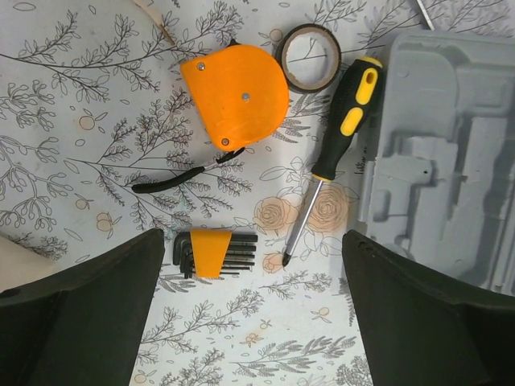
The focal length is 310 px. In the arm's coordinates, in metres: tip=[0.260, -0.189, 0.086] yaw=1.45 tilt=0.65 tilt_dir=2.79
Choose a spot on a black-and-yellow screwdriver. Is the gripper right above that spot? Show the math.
Black-and-yellow screwdriver: pixel (355, 96)
Going straight down, the gripper lands at: (234, 196)
Gap right in the picture ≈ 0.074 m
Gap up in the picture ≈ 0.069 m
Picture right, in the arm's axes = (cos(yaw), sin(yaw)) = (cos(1.45), sin(1.45)) = (0.121, 0.993)
Picture up, in the arm's axes = (-sin(yaw), cos(yaw)) = (-0.993, 0.121)
Move = gap right × picture right + gap up × picture up = 0.074 × (0.121, 0.993) + 0.069 × (-0.993, 0.121) = (-0.060, 0.082) m
Goal = tip + move = (0.260, -0.189) + (-0.060, 0.082) = (0.200, -0.107) m
Distance to move = √((-0.060)² + 0.082²) = 0.102 m
Lined up (within 0.02 m)? 0.102 ≥ 0.02, so no
